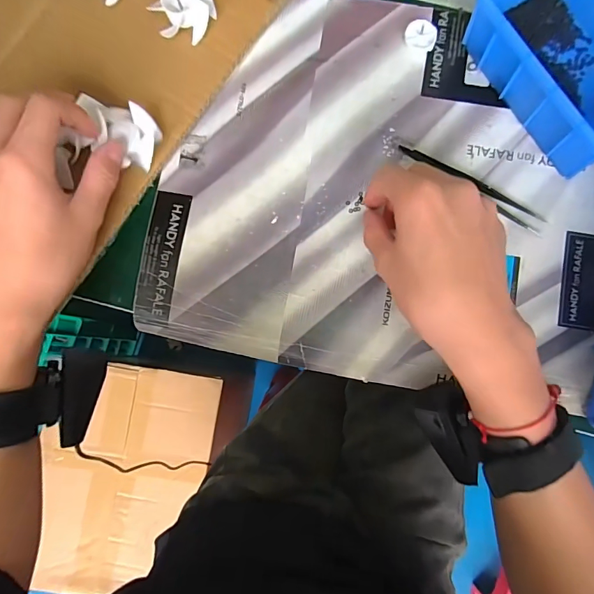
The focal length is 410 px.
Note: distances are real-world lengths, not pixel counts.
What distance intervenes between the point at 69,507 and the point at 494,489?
0.75 m

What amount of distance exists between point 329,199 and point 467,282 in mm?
140

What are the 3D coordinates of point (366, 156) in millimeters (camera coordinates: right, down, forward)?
(56, -107, 316)

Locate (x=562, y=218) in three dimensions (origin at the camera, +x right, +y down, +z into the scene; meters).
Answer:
(0.202, -0.059, 0.291)

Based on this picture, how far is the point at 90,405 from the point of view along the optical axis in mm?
322

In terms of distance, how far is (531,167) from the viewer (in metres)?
0.30

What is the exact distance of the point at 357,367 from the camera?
29.4cm

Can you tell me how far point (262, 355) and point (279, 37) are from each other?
9.83 inches

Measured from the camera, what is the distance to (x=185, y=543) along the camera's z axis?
398 millimetres

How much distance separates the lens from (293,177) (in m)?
0.32

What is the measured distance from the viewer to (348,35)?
33.1 centimetres

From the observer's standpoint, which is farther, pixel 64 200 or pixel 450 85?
pixel 450 85

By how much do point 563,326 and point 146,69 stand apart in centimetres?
37.2

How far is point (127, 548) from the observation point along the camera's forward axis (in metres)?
0.73

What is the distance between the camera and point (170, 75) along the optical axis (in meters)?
0.33

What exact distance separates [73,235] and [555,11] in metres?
0.39

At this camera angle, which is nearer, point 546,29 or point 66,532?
point 546,29

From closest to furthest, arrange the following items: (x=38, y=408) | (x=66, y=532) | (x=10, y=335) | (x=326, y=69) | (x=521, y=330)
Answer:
(x=521, y=330) → (x=10, y=335) → (x=38, y=408) → (x=326, y=69) → (x=66, y=532)

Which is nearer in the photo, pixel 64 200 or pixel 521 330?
pixel 521 330

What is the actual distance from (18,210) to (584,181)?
0.38 metres

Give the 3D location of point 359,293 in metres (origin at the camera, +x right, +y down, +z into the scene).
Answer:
(0.049, -0.002, 0.301)

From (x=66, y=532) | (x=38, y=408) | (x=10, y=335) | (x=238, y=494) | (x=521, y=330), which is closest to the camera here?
(x=521, y=330)

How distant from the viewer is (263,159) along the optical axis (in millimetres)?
325
